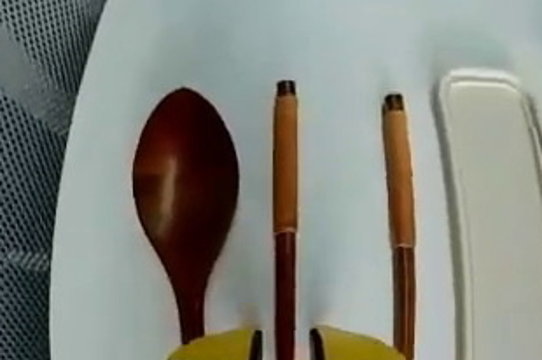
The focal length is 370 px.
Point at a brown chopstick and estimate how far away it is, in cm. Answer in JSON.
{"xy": [287, 96], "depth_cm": 14.8}
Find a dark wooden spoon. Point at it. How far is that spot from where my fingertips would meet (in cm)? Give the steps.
Where the fingertips would meet: at (308, 317), depth ≈ 12.8 cm
Dark wooden spoon: at (186, 166), depth ≈ 12.8 cm
Ahead = object depth − fingertip depth = 12.8 − 12.8 = 0.0 cm
Right of the fingertips ≈ -4.4 cm
Down from the fingertips ≈ -5.5 cm
Total distance = √(ahead² + right² + down²) = √(0.0² + (-4.4)² + (-5.5)²) = 7.0 cm
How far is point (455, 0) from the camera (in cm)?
17.3
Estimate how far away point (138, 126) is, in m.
0.149
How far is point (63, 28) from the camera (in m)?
0.165
